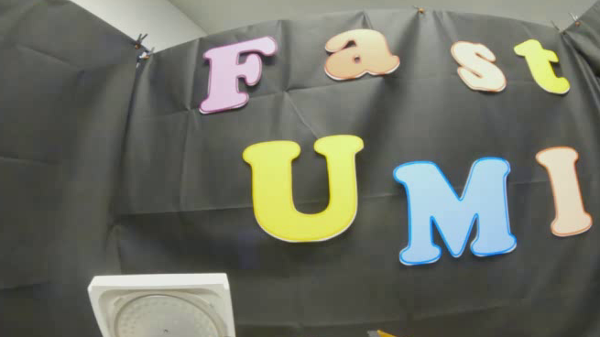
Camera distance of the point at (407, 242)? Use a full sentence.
The point at (407, 242) lies at roughly 73.2 cm from the camera.
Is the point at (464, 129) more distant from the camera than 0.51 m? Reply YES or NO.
YES
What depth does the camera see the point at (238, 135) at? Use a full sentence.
Along the camera's viewing axis, the point at (238, 135) is 93.3 cm out.
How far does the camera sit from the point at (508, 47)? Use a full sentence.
Measured from the camera, the point at (508, 47) is 80.1 cm away.
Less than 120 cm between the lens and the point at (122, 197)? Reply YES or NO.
YES
